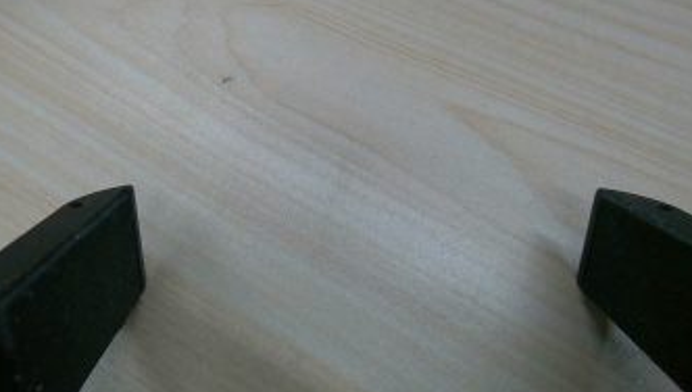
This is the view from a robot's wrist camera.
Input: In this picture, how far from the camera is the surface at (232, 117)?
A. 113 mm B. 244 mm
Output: A.
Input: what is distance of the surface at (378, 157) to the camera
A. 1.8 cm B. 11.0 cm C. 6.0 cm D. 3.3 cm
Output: B.
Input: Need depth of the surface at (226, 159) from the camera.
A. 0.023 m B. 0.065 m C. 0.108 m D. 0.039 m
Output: C.
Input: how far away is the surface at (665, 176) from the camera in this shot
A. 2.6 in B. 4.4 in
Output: B.
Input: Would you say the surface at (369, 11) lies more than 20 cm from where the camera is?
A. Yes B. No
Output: B.
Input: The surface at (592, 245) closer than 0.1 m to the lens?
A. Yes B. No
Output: A.
